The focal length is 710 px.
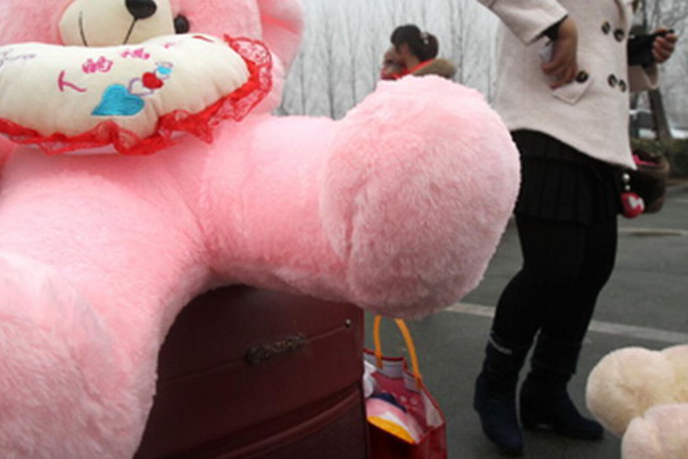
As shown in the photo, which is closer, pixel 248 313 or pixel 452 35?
pixel 248 313

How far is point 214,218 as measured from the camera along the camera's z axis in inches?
32.1

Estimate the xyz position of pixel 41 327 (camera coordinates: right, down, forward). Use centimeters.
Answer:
(-23, 7, 55)

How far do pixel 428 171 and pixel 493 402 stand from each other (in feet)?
5.17

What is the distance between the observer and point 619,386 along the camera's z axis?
4.41 feet

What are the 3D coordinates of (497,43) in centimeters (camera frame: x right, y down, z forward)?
(43, -52, 191)

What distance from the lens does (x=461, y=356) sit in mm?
3026

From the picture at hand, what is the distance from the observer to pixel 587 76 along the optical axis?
1746 millimetres

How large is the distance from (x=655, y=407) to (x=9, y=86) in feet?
3.59

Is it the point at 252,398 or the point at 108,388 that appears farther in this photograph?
the point at 252,398

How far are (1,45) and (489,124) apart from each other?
708 mm

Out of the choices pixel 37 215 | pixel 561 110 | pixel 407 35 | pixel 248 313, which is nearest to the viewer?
pixel 37 215

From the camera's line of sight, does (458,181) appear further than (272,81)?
No

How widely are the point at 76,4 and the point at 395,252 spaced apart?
60 cm

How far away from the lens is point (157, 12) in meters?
0.93

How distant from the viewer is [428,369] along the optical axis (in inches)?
114

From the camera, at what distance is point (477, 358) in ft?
9.77

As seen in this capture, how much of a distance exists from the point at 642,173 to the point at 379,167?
150 cm

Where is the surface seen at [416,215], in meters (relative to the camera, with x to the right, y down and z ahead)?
(0.06, -0.01, 0.61)

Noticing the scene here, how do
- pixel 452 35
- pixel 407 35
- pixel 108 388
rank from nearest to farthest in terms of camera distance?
1. pixel 108 388
2. pixel 407 35
3. pixel 452 35

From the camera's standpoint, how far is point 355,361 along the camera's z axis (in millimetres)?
1158

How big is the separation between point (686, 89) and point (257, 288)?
1484 inches

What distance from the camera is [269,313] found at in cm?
97
